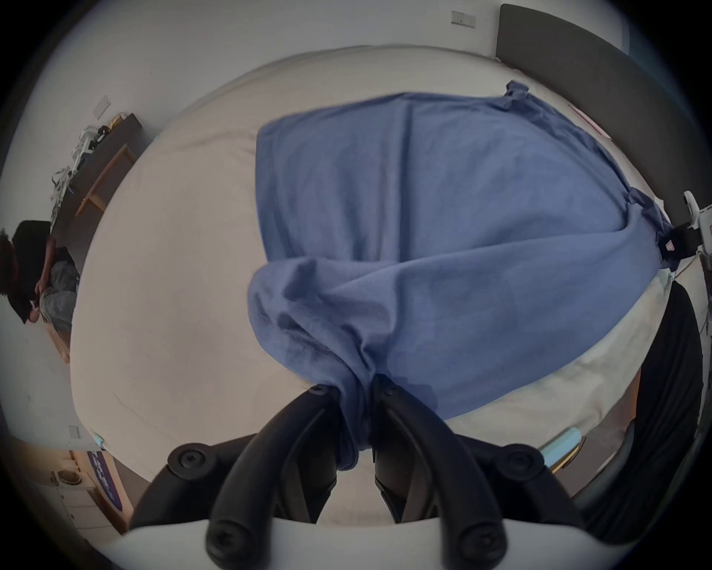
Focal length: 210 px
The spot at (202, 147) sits 11.0 inches from the camera.
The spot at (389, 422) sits 2.8 inches from the camera.
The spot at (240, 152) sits 9.2 inches from the camera.
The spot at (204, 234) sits 7.1 inches from the camera.
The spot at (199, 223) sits 7.5 inches from the camera.
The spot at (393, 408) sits 2.9 inches from the camera.
